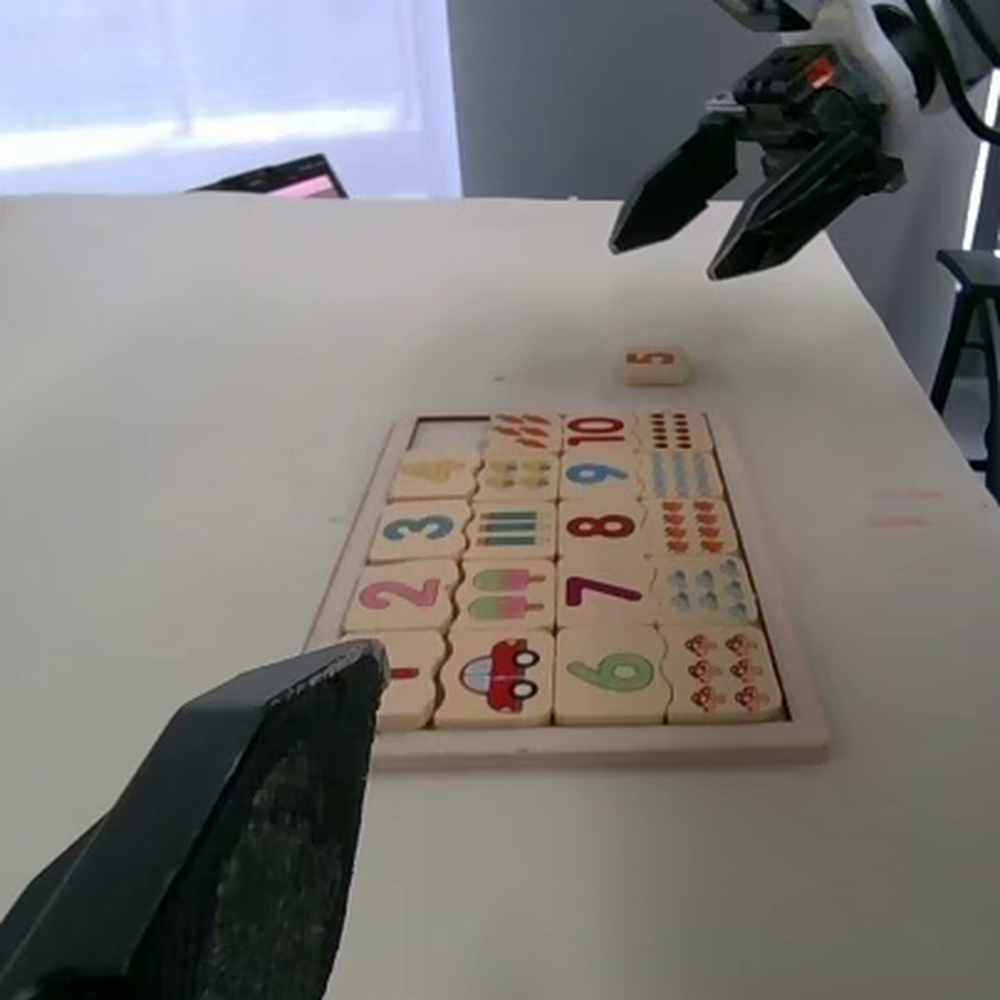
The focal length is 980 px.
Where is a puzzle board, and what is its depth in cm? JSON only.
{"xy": [565, 585], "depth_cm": 27.9}
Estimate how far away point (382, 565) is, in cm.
28.6
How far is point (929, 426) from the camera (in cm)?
38.6
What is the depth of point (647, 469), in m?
0.34
